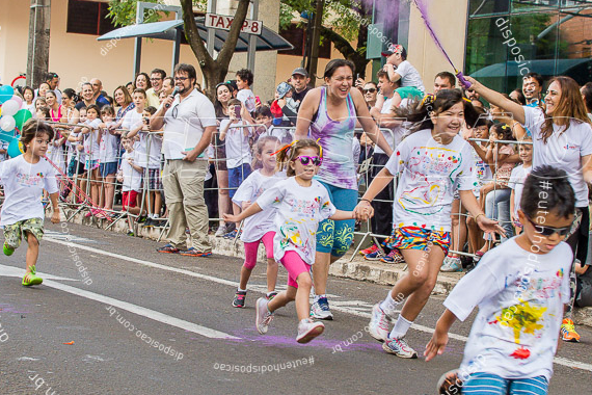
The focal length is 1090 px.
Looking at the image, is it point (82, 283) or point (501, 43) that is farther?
point (501, 43)

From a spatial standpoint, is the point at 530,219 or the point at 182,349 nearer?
the point at 530,219

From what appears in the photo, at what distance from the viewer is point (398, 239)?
7.11 meters

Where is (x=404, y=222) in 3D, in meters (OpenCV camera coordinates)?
(0.70, 0.16, 7.06)

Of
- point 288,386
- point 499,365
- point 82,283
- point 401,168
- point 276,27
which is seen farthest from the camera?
point 276,27

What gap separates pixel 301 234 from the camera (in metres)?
7.32

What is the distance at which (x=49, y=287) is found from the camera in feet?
29.6

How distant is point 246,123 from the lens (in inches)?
516

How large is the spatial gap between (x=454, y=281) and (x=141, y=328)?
13.6ft

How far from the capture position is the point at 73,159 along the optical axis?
53.5 ft

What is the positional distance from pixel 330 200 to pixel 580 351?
206 centimetres

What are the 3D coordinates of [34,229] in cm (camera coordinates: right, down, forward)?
(-219, 27, 909)

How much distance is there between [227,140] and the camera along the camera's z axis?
13.3m

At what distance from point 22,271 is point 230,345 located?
12.0 ft

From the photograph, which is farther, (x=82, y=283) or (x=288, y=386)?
(x=82, y=283)

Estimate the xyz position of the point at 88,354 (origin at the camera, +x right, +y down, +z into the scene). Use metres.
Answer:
(-1.22, 0.93, 6.41)

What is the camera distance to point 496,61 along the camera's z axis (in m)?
16.6

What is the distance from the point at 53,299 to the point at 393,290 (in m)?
2.79

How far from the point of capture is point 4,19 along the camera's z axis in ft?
131

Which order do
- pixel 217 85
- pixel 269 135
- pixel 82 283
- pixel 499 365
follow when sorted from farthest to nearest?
1. pixel 217 85
2. pixel 269 135
3. pixel 82 283
4. pixel 499 365

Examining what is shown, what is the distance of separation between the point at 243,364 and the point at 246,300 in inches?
104

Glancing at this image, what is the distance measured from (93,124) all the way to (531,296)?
11940mm

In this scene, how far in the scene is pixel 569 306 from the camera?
28.9 feet
